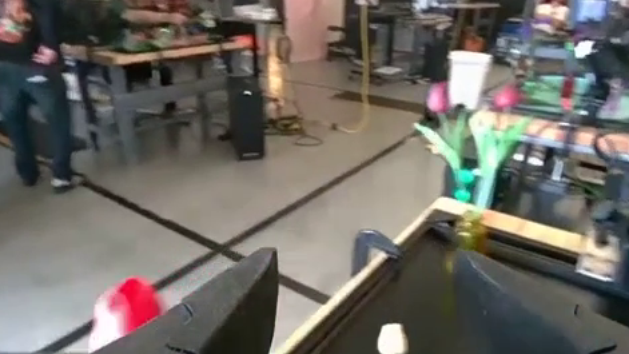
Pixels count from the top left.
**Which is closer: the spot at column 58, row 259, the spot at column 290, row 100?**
The spot at column 58, row 259

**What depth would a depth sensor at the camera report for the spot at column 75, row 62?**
About 3.50 metres

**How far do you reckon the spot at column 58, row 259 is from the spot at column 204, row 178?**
About 1.24 metres

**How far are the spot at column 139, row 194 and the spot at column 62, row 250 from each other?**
About 0.76 metres

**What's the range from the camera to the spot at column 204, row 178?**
About 3.38 metres

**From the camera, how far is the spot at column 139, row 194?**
About 3.12 metres

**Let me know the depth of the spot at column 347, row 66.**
About 6.49 metres

